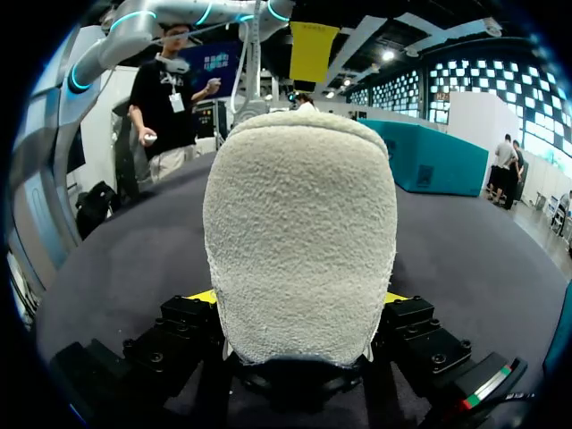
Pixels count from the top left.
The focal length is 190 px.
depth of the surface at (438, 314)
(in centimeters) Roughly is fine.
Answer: Somewhere near 11 cm.
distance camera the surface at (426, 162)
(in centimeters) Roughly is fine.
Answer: Maybe 31 cm.
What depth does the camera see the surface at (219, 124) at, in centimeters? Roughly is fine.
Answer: Estimated at 366 cm.
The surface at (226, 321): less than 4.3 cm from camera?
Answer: No
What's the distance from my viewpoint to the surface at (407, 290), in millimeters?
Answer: 137 mm or so.
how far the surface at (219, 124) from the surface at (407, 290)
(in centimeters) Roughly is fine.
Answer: Estimated: 459 cm.
